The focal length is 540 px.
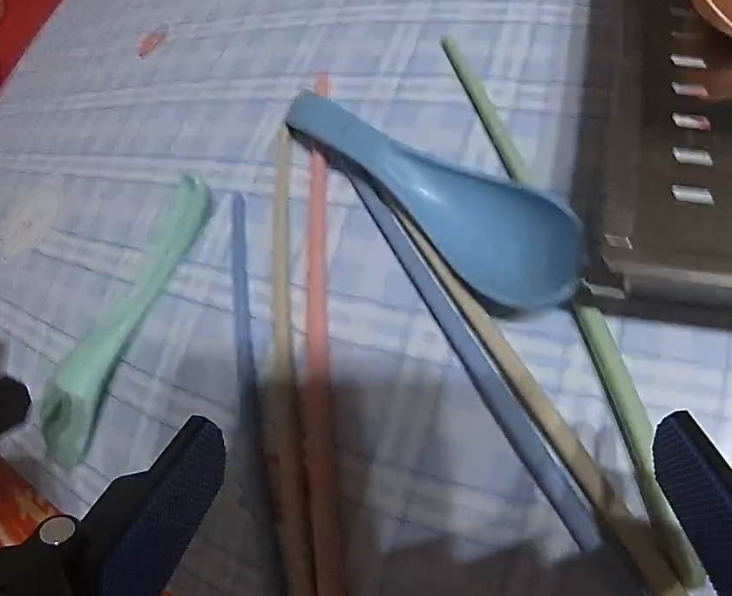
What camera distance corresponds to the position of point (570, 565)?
0.133 metres

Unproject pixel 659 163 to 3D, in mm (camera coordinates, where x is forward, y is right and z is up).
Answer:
(161, 100, 46)

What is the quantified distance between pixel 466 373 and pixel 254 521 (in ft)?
0.294

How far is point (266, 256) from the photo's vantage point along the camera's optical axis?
0.208 metres

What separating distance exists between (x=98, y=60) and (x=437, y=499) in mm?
369

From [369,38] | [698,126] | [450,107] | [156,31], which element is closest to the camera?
[698,126]

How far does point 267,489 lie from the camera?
176 millimetres

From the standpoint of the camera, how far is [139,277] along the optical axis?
23.2cm

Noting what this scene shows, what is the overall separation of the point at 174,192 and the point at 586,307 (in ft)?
0.626

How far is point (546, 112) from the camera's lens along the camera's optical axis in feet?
0.607

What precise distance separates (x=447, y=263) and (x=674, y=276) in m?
0.076

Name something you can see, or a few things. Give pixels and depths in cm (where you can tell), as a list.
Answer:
- chopsticks (320,382): 18.1 cm
- metal tray (726,287)
- blue spoon (464,217): 16.8 cm

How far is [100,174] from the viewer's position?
0.903 feet

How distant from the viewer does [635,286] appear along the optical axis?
0.143 meters

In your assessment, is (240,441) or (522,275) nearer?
(522,275)

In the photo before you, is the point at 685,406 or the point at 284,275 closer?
the point at 685,406

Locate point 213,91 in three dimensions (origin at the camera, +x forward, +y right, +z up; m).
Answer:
(0.261, -0.083, 0.107)

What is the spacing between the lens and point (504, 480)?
14.9cm
